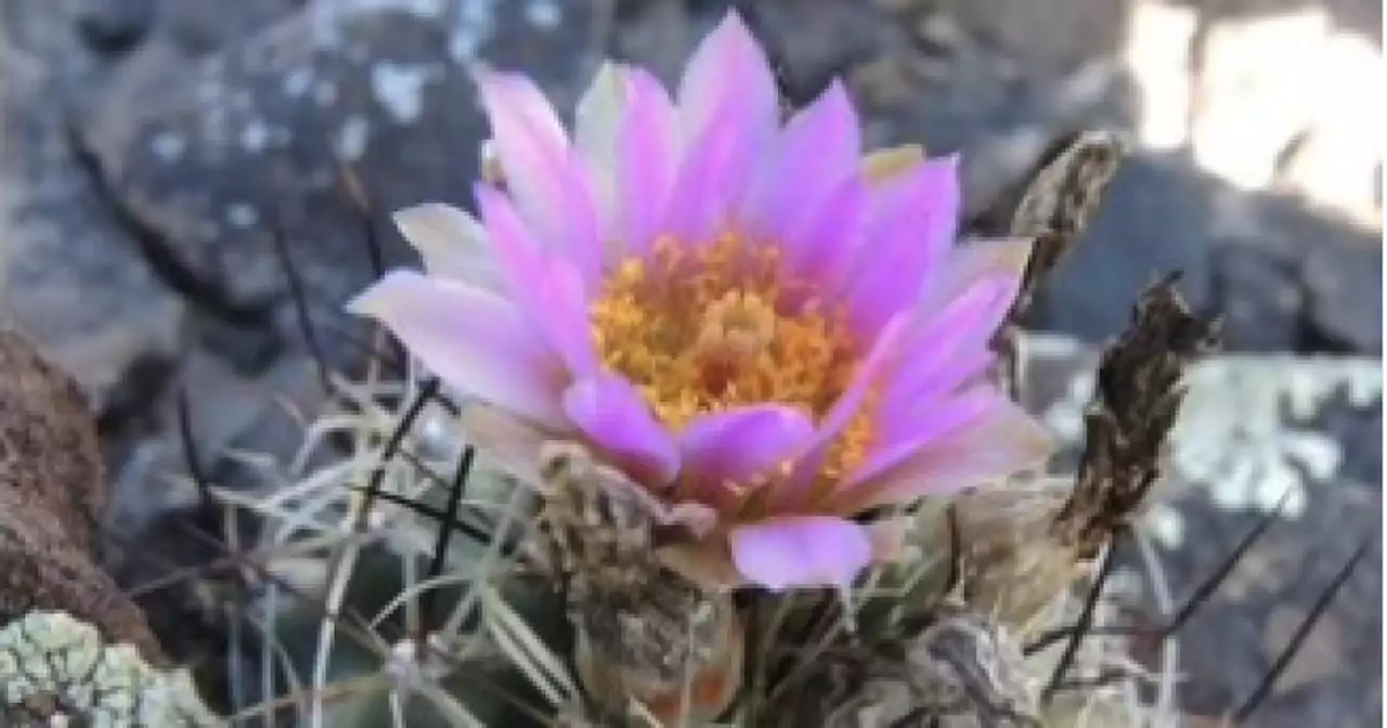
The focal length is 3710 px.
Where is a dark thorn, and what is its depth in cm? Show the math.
Location: (1189, 602)
Edge pixels: (1028, 654), (1288, 494)
Size in the image = √((1288 - 1028)² + (654 - 494)²) = 305 px
Actual size ≈ 2.5 cm
Distance = focal length × actual size / size in the image = 3710 × 2.5 / 305 = 30.4 cm
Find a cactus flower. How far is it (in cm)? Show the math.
Location: (722, 308)
Edge pixels: (411, 208), (1049, 446)
Size in the image = √((1049 - 411)² + (446 - 208)²) = 681 px
Actual size ≈ 4.7 cm
Distance = focal length × actual size / size in the image = 3710 × 4.7 / 681 = 25.6 cm
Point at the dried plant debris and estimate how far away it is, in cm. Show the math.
Location: (1133, 415)
Edge pixels: (1084, 554), (1175, 276)
Size in the image = √((1175 - 1084)² + (554 - 276)²) = 293 px
Actual size ≈ 2.1 cm
Distance = focal length × actual size / size in the image = 3710 × 2.1 / 293 = 26.6 cm
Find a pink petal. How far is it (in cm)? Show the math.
Location: (957, 460)
Edge pixels: (835, 508), (1046, 430)
Size in the image = √((1046 - 835)² + (508 - 430)²) = 225 px
Actual size ≈ 1.5 cm
Distance = focal length × actual size / size in the image = 3710 × 1.5 / 225 = 24.7 cm
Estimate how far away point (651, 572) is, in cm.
24.8
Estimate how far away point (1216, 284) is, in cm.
47.4
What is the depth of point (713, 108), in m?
0.265
